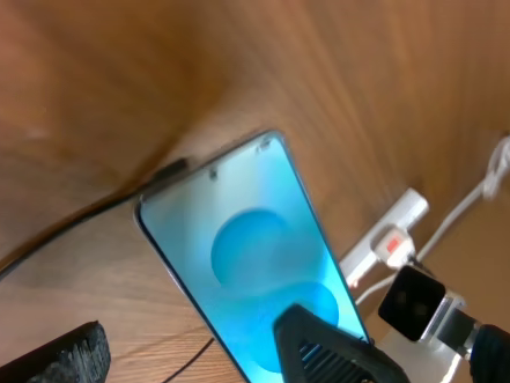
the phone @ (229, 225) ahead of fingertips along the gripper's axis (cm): 7.0
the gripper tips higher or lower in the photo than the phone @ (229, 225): lower
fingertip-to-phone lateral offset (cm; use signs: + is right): -2.7
